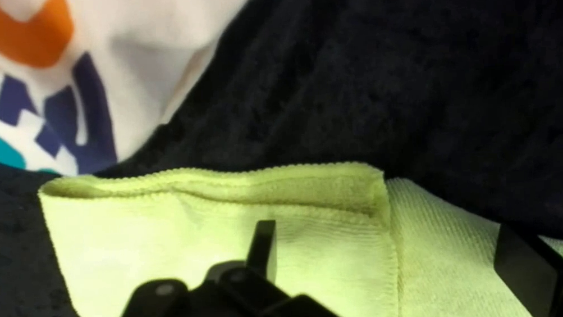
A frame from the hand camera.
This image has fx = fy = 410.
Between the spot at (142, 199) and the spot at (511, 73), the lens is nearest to the spot at (511, 73).
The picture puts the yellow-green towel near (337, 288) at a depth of 17.3 centimeters.
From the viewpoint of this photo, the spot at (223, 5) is 9.3 centimeters away.
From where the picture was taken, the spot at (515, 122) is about 15.9 centimeters away.
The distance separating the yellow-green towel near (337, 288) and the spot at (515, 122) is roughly 10.0 centimeters.
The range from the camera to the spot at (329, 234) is 16.5 centimeters.
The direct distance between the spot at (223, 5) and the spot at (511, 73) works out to 11.5 centimeters.
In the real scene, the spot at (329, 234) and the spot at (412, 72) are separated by 7.1 centimeters, point to point.
